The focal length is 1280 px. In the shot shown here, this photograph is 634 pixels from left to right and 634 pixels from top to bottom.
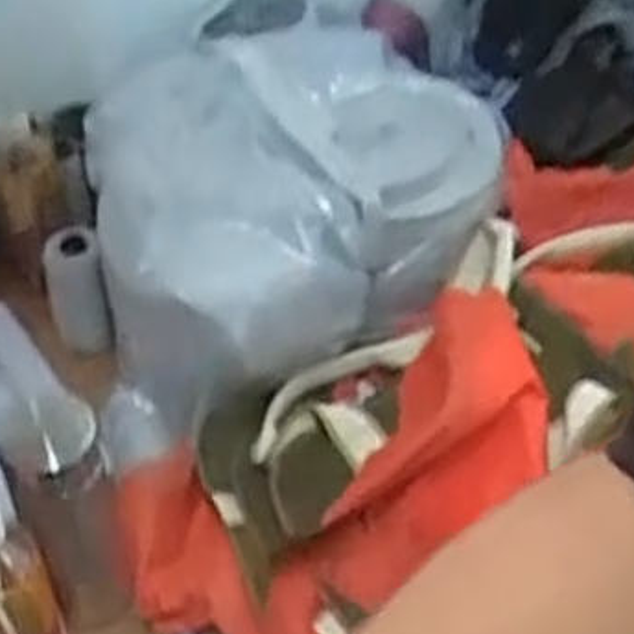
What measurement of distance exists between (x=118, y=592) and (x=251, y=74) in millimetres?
465

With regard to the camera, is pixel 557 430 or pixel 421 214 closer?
pixel 557 430

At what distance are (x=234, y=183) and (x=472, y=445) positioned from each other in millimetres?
283

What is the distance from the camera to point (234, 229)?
1.016m

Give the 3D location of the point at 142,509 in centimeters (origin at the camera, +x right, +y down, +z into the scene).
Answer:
(-13.9, 15.4, 101.1)

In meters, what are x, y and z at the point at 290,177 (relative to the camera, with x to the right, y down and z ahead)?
(-0.022, -0.113, 1.056)

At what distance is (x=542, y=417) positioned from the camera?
98.2 cm

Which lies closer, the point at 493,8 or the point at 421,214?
the point at 421,214

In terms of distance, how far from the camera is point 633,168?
1259mm

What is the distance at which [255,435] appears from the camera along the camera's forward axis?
1.063m

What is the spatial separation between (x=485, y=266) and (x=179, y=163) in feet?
0.889

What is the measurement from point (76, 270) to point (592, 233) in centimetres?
47.6

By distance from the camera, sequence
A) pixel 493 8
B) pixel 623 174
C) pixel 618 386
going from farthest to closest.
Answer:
1. pixel 493 8
2. pixel 623 174
3. pixel 618 386

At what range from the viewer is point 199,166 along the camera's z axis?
3.452 ft

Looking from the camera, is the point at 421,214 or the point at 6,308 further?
the point at 6,308

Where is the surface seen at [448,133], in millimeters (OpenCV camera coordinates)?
(114, -158, 1123)

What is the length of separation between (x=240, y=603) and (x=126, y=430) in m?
0.173

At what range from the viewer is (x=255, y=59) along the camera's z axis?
3.825 ft

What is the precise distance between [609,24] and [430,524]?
627mm

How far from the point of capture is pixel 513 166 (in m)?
1.186

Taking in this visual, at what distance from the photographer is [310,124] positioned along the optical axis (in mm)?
1110

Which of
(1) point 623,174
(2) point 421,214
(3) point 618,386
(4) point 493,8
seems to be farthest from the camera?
(4) point 493,8

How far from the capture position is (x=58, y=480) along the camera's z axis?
0.862 metres
